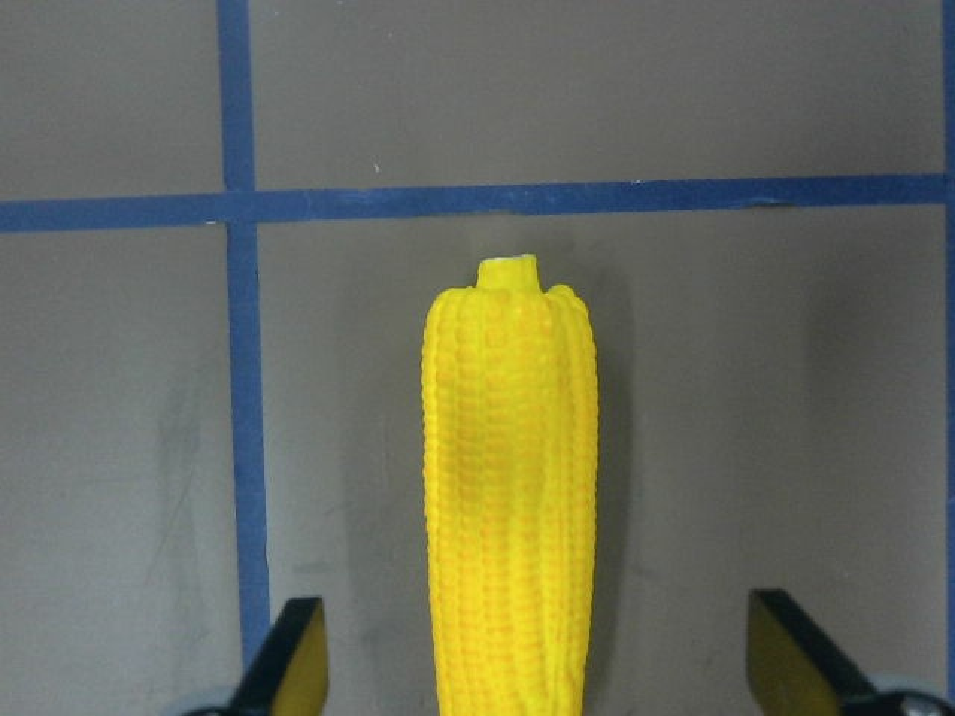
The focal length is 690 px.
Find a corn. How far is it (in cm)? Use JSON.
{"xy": [509, 357], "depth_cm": 18.4}
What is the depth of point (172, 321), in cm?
22.6
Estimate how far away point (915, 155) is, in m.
0.227
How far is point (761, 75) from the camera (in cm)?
22.4
